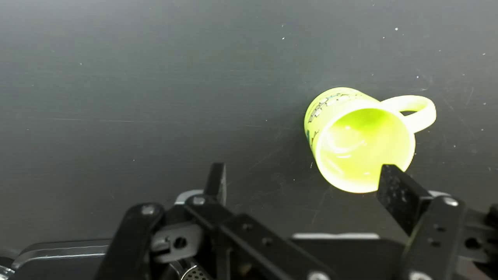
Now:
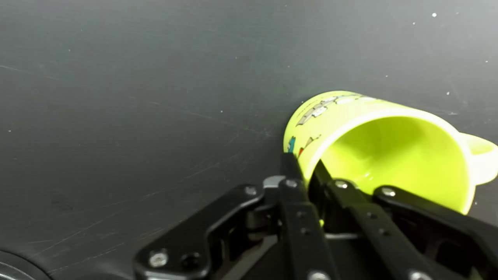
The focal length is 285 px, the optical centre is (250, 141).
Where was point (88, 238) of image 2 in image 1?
hidden
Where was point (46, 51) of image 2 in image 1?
[150, 106]
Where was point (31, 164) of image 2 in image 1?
[150, 178]
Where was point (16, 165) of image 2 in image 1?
[141, 180]
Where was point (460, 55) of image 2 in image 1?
[420, 50]
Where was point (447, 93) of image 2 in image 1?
[417, 77]
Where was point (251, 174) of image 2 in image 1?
[294, 157]
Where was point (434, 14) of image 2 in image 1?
[396, 29]
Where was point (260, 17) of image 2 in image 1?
[281, 56]
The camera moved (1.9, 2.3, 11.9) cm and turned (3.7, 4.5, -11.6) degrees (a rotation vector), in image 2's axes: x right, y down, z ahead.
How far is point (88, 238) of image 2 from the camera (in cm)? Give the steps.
Match in image 1: hidden, so can't triangulate
Depth by eye ≈ 27.1 cm
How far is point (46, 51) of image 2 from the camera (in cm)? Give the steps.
Match in image 1: (150, 106)
Lens distortion: small
Corrected for the turn = (150, 106) rotated by (-3.7, -4.5, 11.6) degrees = (133, 102)
Shift in x = 133 - 46 = 87 px
Pixels from centre = 133 - 250 = -117 px
Depth = (focal length · move right - pixels from centre · move ahead) / shift = (285 · 1.9 - (-117) · 11.9) / 87 = (541.5 - (-1392.3)) / 87 = 1933.8 / 87 = 22.2 cm
